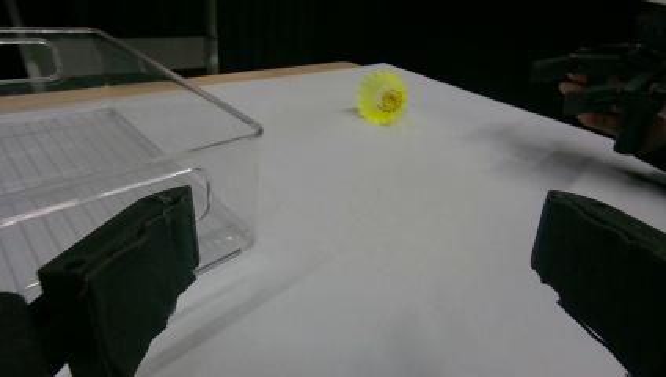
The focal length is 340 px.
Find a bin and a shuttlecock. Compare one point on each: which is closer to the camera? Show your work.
Bin: pixel (101, 157), depth: about 26.1 cm
Shuttlecock: pixel (382, 98), depth: about 42.1 cm
Compare the depths: 26.1 < 42.1
Closer to the camera: bin
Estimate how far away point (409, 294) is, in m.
0.196
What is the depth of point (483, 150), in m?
0.393
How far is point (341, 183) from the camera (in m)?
0.285
